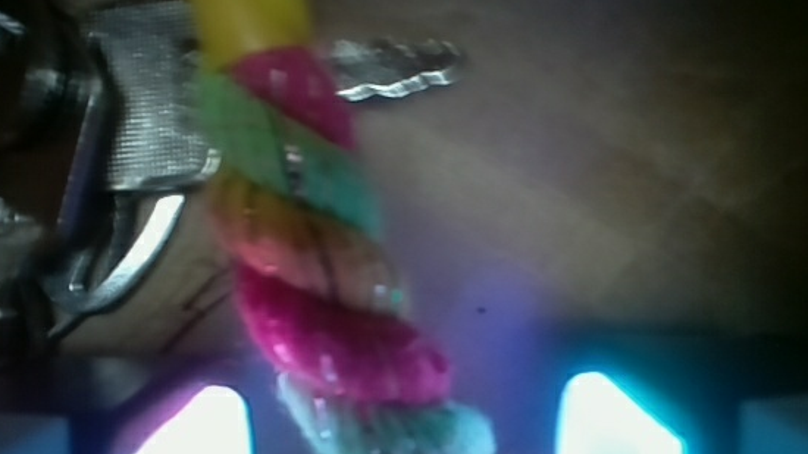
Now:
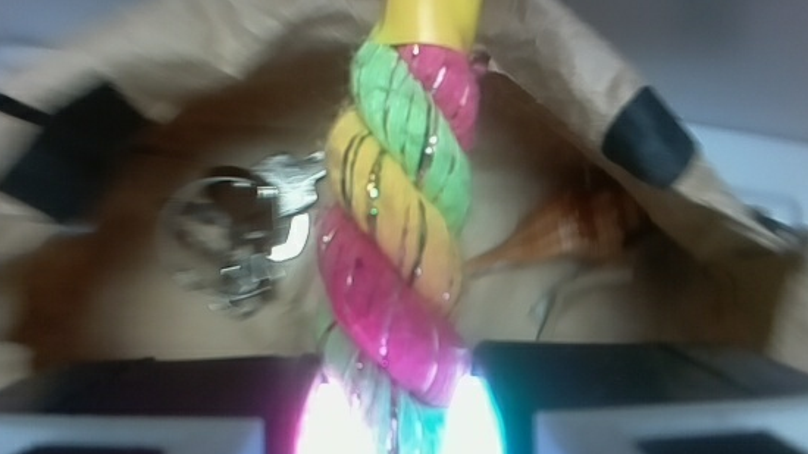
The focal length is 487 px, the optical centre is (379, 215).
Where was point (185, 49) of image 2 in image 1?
out of view
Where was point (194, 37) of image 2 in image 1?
out of view
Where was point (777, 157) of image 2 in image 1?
out of view
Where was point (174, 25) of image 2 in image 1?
out of view
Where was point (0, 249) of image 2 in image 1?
out of view
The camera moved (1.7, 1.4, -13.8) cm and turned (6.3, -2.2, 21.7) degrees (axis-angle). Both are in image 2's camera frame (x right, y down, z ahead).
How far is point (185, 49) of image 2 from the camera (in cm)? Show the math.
In image 1: out of view, so can't triangulate
Depth ≈ 12.6 cm
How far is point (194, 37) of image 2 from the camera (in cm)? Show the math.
In image 1: out of view, so can't triangulate
Depth ≈ 12.6 cm
